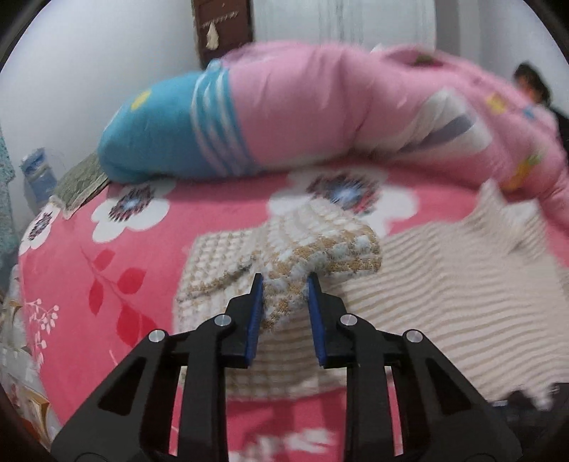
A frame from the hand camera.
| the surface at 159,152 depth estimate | 37.1 cm. |
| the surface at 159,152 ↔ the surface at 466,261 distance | 55.3 cm. |
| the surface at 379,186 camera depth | 37.4 cm. |
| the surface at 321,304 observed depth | 9.1 cm. |
